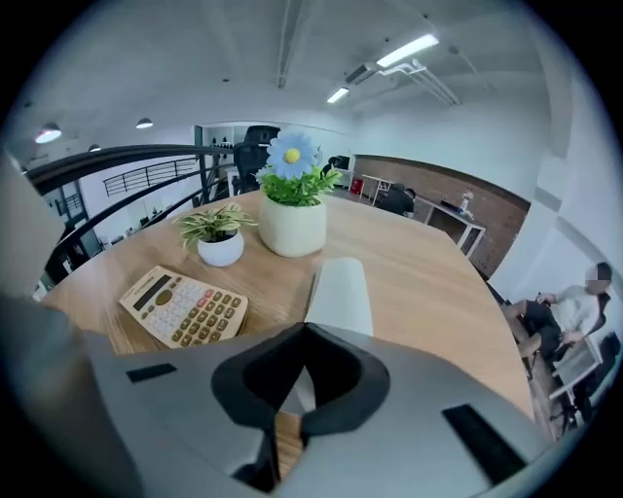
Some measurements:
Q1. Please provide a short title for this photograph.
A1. Gripper View of a Tabletop

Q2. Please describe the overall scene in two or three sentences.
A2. A wrist-mounted or hand-held camera with a wide-angle lens looks over a wooden tabletop holding several small items, including potted greenery. The table stands in a bright indoor room with white walls, a section of brick wall and ceiling lights. A person is seated on a chair at the right, and further furniture is visible in the background.

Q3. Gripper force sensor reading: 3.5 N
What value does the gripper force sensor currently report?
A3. 3.5 N

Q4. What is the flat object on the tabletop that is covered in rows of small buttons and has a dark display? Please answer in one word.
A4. Calculator

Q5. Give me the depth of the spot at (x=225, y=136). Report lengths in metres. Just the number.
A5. 4.47

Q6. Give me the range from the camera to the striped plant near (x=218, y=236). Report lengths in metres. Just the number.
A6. 0.19

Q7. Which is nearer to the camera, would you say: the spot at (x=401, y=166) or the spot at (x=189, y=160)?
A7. spot at (x=401, y=166)

